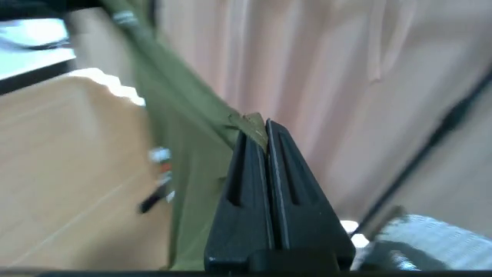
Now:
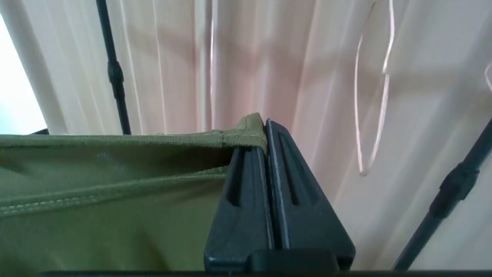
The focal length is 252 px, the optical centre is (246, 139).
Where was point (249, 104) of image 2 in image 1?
[274, 44]
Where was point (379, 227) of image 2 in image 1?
[379, 171]
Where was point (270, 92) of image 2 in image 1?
[296, 33]
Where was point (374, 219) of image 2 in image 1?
[376, 164]
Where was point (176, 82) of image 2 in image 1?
[205, 18]
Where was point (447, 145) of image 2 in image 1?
[458, 97]
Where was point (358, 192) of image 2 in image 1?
[366, 138]
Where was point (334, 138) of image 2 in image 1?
[351, 83]
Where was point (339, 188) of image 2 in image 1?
[348, 132]
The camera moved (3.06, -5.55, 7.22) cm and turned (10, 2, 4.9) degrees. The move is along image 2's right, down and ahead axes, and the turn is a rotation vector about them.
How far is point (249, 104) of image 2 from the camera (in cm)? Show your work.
Match in image 1: (274, 44)
Lens distortion: small
With the camera's turn undone = (274, 44) rotated by (-10, -2, -4.9) degrees = (258, 90)
Parallax in y = 90 - 104 = -14 px
Pixels from centre = 90 - 139 = -49 px
Depth = (focal length * move down - pixels from centre * move ahead) / parallax = (252 * (-5.55) - (-49) * 7.22) / (-14) = (-1398.6 - (-353.78)) / (-14) = -1044.82 / (-14) = 74.6 cm
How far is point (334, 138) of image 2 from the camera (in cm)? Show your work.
Match in image 1: (351, 83)
Lens distortion: small
With the camera's turn undone = (351, 83) rotated by (-10, -2, -4.9) degrees = (335, 120)
Parallax in y = 120 - 138 = -18 px
Pixels from centre = 120 - 139 = -19 px
Depth = (focal length * move down - pixels from centre * move ahead) / parallax = (252 * (-5.55) - (-19) * 7.22) / (-18) = (-1398.6 - (-137.18)) / (-18) = -1261.42 / (-18) = 70.1 cm
